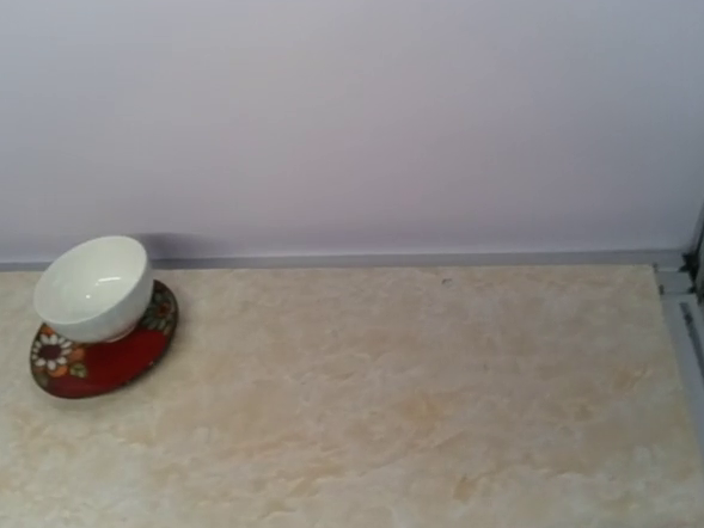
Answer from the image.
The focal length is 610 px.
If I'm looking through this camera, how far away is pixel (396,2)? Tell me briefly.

Roughly 0.457 m.

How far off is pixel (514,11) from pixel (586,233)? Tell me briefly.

Roughly 0.241 m in a straight line.

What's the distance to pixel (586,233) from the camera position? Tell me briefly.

The camera is 0.586 m from pixel (586,233).

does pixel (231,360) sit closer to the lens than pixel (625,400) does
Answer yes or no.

No

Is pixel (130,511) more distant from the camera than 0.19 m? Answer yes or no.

Yes

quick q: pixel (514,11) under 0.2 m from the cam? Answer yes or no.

No

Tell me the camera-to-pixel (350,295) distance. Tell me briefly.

0.585 m or so.

